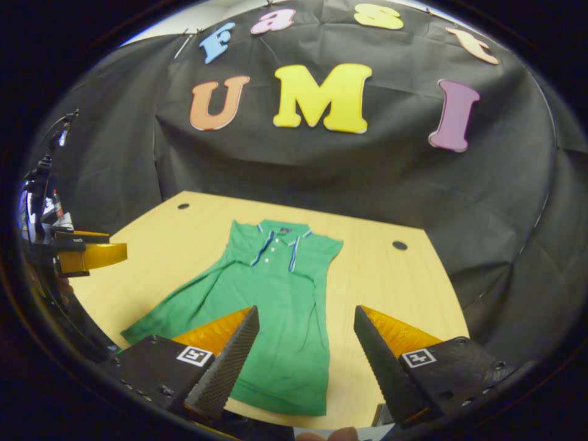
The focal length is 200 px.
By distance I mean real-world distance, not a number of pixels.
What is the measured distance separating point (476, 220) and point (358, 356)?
0.723 m

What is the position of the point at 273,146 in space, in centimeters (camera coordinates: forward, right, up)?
(69.9, -7.7, 31.0)

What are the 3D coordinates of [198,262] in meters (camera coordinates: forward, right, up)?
(0.451, -0.238, -0.112)

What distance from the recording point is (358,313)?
13.0 cm

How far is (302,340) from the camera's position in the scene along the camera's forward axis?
0.275 m

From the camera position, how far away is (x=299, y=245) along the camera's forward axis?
53.4cm

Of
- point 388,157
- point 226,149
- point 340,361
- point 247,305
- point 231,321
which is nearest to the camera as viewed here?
point 231,321

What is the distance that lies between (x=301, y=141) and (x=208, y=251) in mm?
504

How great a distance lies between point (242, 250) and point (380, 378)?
18.09 inches

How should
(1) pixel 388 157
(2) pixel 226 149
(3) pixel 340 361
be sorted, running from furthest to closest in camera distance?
(2) pixel 226 149 → (1) pixel 388 157 → (3) pixel 340 361

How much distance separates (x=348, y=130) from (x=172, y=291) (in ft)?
2.354

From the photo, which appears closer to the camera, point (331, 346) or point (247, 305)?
point (331, 346)

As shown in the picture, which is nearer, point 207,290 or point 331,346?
point 331,346

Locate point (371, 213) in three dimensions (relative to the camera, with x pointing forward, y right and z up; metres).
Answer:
(0.715, 0.288, 0.035)

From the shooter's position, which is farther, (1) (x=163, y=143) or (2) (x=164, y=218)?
(1) (x=163, y=143)

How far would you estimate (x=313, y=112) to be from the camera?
1.954 ft

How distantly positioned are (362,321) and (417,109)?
2.297 ft

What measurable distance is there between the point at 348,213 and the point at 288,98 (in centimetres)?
53.5

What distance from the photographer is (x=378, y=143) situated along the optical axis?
0.585 m

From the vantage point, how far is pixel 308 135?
64.3cm

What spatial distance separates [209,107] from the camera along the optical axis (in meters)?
0.666

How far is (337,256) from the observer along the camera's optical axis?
0.505 meters

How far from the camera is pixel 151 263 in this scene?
42.3 centimetres
